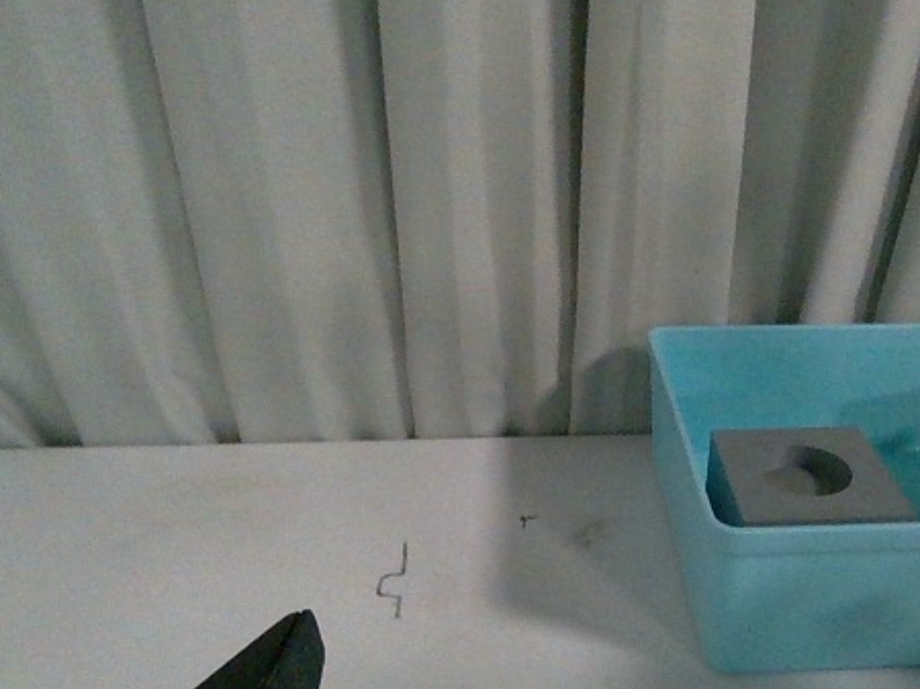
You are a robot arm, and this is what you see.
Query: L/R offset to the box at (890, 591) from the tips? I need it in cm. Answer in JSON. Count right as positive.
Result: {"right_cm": 15.3}
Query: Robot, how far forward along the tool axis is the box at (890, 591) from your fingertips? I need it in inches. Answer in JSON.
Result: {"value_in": 9.2}
